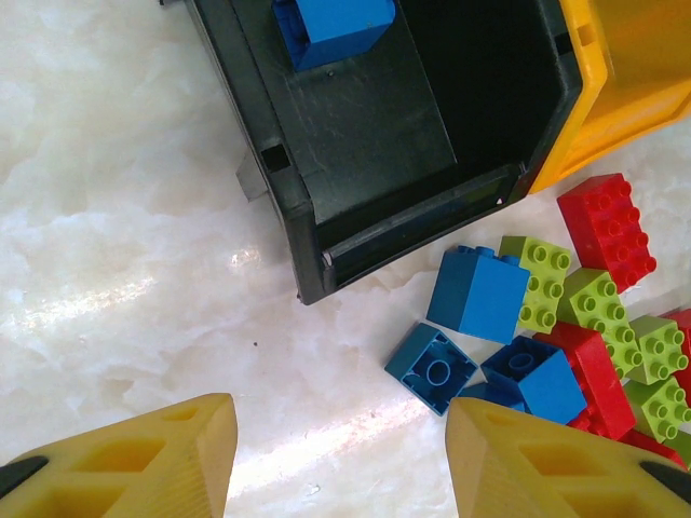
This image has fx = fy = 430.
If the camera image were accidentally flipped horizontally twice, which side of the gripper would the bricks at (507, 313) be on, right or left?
Right
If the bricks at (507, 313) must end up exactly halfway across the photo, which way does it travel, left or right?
Left
